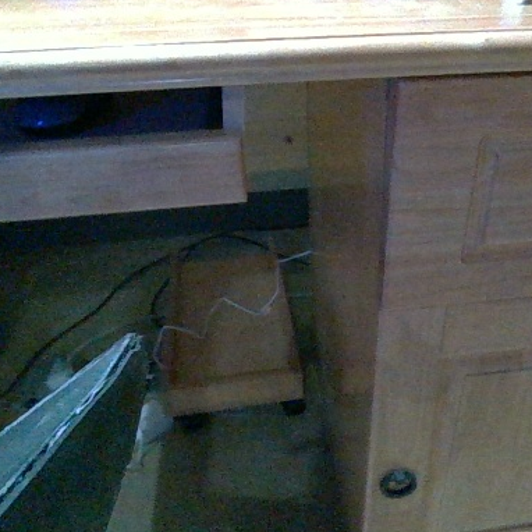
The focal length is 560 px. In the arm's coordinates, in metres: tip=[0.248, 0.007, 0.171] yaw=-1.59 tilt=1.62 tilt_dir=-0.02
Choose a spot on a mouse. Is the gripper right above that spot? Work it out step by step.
Mouse: pixel (59, 116)
Where the gripper would land: (365, 362)
Offset right in the picture ~ -0.170 m
Offset up in the picture ~ 0.251 m
Picture right, in the arm's axes = (cos(yaw), sin(yaw)) = (cos(-1.59), sin(-1.59)) = (-0.019, -1.000)
Picture up, in the arm's axes = (-sin(yaw), cos(yaw)) = (1.000, -0.019)
Move = offset right * picture right + offset up * picture up = -0.170 * (-0.019, -1.000) + 0.251 * (1.000, -0.019) = (0.254, 0.165) m
Goal = tip + move = (0.248, 0.007) + (0.254, 0.165) = (0.502, 0.172) m
Distance to move = sqrt(0.254**2 + 0.165**2) = 0.303 m
Lined up (within 0.02 m)? 0.303 >= 0.02, so no
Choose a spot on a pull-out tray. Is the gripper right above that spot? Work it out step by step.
Pull-out tray: pixel (59, 177)
Where the gripper would land: (365, 362)
Offset right in the picture ~ -0.172 m
Offset up in the picture ~ 0.234 m
Picture right, in the arm's axes = (cos(yaw), sin(yaw)) = (cos(-1.59), sin(-1.59)) = (-0.019, -1.000)
Picture up, in the arm's axes = (-sin(yaw), cos(yaw)) = (1.000, -0.019)
Move = offset right * picture right + offset up * picture up = -0.172 * (-0.019, -1.000) + 0.234 * (1.000, -0.019) = (0.237, 0.168) m
Goal = tip + move = (0.248, 0.007) + (0.237, 0.168) = (0.485, 0.175) m
Distance to move = sqrt(0.237**2 + 0.168**2) = 0.291 m
Lined up (within 0.02 m)? 0.291 >= 0.02, so no
